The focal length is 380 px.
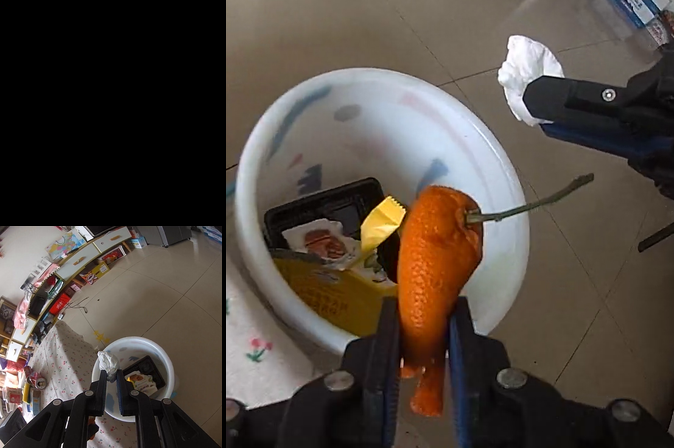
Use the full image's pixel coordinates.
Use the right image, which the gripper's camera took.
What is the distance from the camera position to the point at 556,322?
2.233ft

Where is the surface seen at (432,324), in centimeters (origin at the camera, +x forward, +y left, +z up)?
(10.0, 0.5, -2.8)

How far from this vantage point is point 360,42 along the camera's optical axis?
66.0cm

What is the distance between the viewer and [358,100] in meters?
0.244

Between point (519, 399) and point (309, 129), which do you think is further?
point (309, 129)

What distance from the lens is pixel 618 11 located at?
211.6 centimetres

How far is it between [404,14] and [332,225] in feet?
2.190

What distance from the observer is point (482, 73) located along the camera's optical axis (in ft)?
2.741

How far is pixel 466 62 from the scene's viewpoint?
2.684ft

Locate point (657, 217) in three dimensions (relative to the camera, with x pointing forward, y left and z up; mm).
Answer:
(1110, -694, 19)

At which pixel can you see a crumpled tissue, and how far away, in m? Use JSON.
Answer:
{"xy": [524, 66], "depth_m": 0.145}

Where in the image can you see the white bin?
[503, 203]

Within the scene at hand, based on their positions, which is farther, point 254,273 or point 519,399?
point 254,273

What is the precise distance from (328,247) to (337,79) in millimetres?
146

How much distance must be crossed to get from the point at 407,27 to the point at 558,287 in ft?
2.124

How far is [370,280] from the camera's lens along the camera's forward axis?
25.7 centimetres

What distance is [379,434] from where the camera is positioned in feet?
0.214

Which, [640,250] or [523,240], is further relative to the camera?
[640,250]

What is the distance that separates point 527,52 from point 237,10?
0.655m
